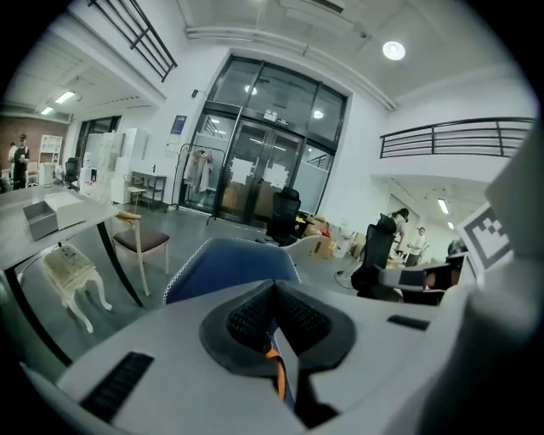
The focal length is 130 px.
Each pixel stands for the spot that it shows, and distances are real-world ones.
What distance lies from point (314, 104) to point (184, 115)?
3.14 m

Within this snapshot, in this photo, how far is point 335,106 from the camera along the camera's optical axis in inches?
106.06

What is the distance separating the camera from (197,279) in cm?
30.6

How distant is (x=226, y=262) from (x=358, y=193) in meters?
3.46

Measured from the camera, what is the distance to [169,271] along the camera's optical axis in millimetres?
1020

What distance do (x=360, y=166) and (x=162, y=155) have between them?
180.24 inches

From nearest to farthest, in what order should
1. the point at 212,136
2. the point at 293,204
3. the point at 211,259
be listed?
the point at 211,259
the point at 293,204
the point at 212,136

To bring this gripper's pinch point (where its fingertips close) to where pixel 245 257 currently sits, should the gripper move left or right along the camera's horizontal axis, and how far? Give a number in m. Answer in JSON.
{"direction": "left", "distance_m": 0.095}

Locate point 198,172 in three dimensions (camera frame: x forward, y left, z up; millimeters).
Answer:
(2187, 1451, 935)

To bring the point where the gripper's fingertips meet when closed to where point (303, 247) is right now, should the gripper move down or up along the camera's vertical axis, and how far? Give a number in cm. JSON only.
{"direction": "down", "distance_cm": 12.4}

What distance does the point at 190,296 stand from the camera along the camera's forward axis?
0.29m

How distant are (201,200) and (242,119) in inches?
80.41

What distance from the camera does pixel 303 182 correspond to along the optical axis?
9.784ft

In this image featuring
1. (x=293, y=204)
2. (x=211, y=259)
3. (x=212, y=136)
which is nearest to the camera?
(x=211, y=259)

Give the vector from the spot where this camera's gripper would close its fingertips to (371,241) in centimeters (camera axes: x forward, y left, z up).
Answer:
(98.1, -93.8, -14.0)

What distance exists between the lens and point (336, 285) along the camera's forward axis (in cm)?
168.8

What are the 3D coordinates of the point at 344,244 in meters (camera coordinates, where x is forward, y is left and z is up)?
(2.709, -1.574, -0.506)

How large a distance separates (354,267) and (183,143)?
4.45m

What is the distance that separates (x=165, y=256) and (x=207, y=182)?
183.2cm

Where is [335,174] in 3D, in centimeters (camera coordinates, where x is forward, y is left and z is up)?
(273.9, -139.1, 108.9)

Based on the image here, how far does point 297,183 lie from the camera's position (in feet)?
9.76

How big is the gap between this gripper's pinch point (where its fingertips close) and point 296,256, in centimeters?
80.5

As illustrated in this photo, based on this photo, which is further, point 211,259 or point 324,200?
point 324,200

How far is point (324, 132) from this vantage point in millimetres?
2814

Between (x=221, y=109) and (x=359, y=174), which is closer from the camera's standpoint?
(x=221, y=109)

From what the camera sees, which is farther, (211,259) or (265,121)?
(265,121)

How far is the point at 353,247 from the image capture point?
3119 millimetres
